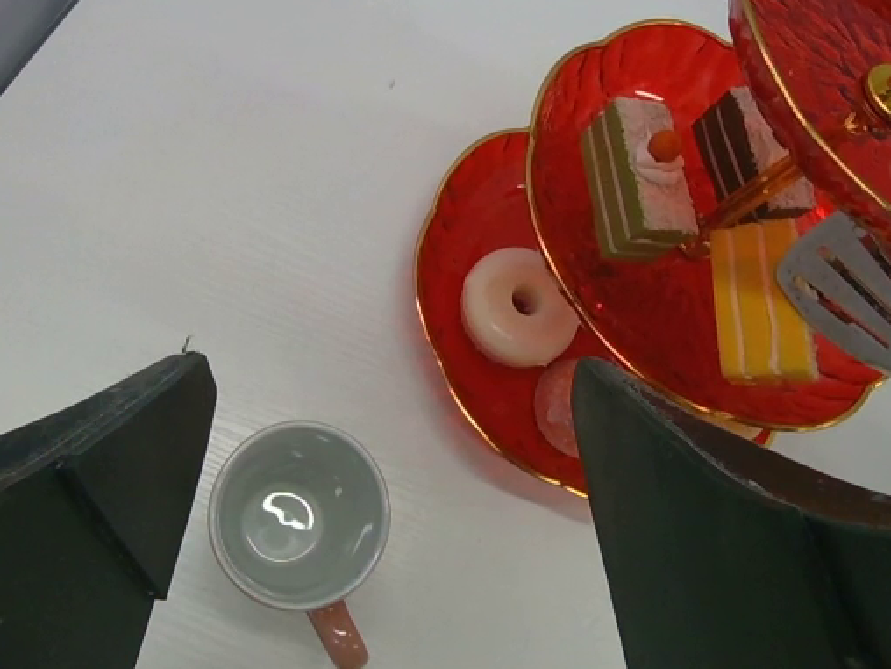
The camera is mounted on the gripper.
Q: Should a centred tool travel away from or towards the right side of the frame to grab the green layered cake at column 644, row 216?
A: Towards.
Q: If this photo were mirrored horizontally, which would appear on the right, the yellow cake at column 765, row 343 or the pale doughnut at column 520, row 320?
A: The pale doughnut.
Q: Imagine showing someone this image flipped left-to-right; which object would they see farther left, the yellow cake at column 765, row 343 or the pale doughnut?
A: The yellow cake.
